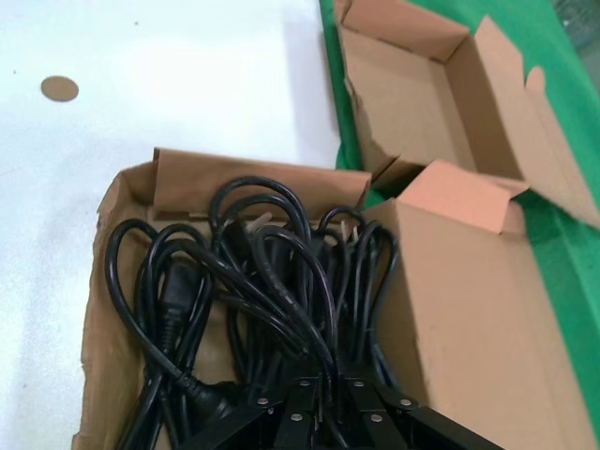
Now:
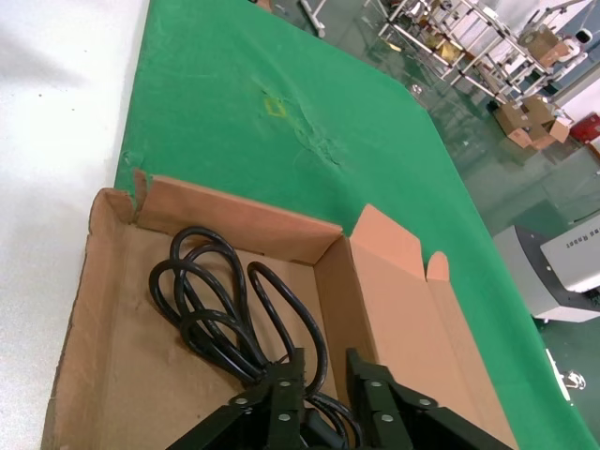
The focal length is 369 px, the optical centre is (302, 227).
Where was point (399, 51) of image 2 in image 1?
out of view
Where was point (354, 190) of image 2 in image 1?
[468, 21]
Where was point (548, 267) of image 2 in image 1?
out of view
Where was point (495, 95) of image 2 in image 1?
out of view
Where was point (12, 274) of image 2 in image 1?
[291, 45]
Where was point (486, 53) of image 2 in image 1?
out of view
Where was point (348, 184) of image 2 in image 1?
[463, 15]
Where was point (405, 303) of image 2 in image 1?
[510, 89]
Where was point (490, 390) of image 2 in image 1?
[572, 160]
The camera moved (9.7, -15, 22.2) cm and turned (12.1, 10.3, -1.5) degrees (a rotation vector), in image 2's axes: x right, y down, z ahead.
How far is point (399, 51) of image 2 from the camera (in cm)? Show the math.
Same point in image 1: out of view, so can't triangulate
Depth by eye: about 389.1 cm
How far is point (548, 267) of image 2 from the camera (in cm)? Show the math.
Same point in image 1: out of view, so can't triangulate
Depth by eye: about 199.7 cm
